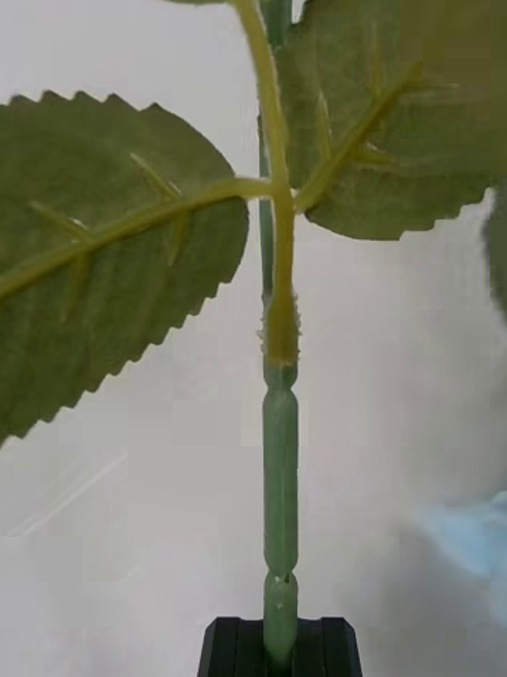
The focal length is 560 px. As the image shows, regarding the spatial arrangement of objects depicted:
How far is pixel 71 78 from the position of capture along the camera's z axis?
23.3cm

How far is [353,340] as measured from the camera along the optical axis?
0.670ft

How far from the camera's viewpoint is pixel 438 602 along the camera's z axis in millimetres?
181

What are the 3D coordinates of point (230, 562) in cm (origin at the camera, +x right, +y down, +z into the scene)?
(-0.8, 7.6, 18.5)

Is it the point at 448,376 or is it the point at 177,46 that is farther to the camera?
the point at 177,46

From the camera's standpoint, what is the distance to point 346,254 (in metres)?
0.213

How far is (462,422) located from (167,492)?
0.352 feet

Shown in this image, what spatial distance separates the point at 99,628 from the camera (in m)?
0.180

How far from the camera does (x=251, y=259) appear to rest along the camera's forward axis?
8.39 inches

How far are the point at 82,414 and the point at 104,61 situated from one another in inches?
5.77

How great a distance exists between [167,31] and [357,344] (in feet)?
0.512

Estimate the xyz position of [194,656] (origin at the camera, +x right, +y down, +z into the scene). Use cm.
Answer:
(-1.9, 10.3, 17.7)

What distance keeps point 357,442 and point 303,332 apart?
0.146 ft

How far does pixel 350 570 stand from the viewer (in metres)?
0.184

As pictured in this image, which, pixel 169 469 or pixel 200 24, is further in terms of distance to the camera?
pixel 200 24

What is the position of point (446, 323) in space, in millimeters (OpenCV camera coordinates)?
(73, -6, 206)

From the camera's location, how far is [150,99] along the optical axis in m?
0.230

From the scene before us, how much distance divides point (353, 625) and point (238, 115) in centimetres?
19.7

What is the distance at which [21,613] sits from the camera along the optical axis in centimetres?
18.1

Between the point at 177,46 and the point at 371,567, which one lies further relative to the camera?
the point at 177,46

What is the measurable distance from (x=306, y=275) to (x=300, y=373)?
0.038m
